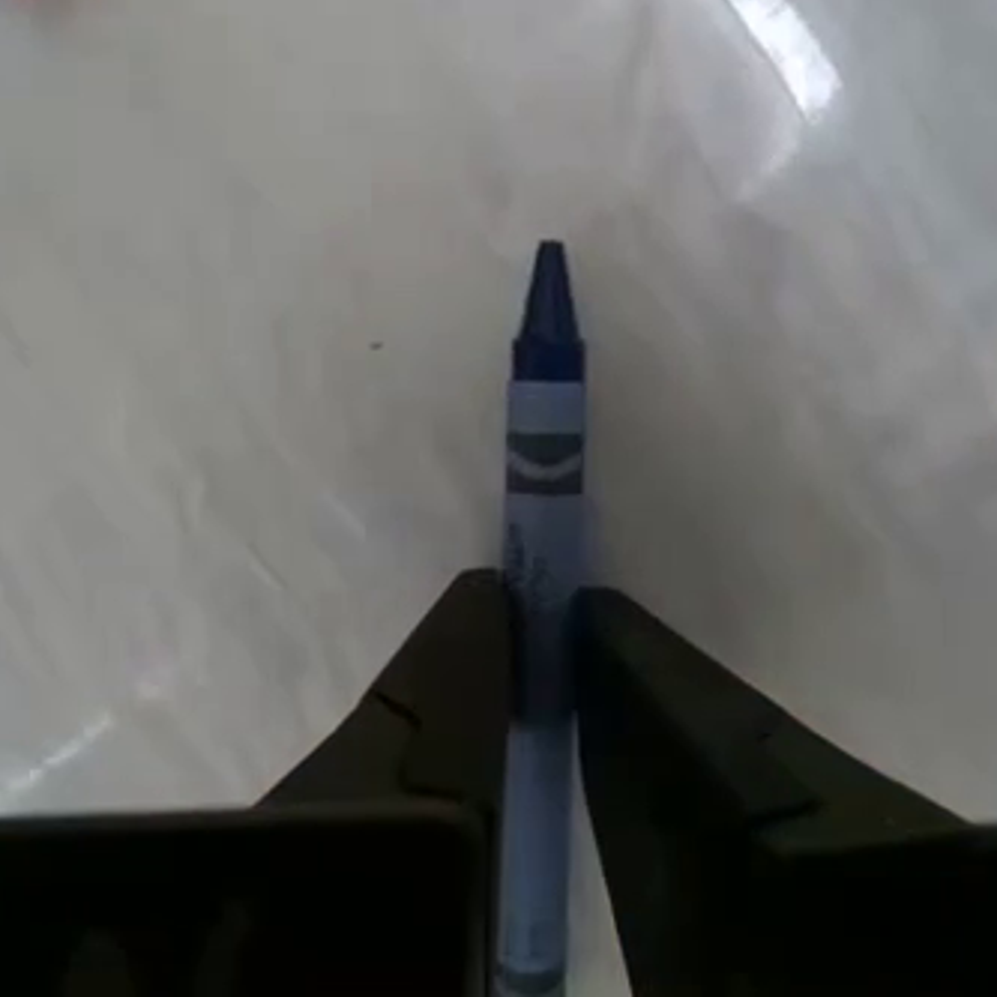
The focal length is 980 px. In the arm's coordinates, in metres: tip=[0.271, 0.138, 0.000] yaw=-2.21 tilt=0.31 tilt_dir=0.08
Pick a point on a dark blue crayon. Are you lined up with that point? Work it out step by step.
Dark blue crayon: at (540, 429)
Spot straight below the gripper: (557, 627)
Error right in the picture ≈ 0.000 m
Error up in the picture ≈ 0.024 m
Picture right, in the arm's axes = (cos(yaw), sin(yaw)) = (cos(-2.21), sin(-2.21)) = (-0.597, -0.803)
Picture up, in the arm's axes = (-sin(yaw), cos(yaw)) = (0.803, -0.597)
Move = error right × picture right + error up × picture up = 0.000 × (-0.597, -0.803) + 0.024 × (0.803, -0.597) = (0.019, -0.014) m
Target = tip + move = (0.271, 0.138) + (0.019, -0.014) = (0.290, 0.124) m
Distance to move = √(0.019² + (-0.014)²) = 0.024 m
Lined up (within 0.02 m)? 0.024 ≥ 0.02, so no
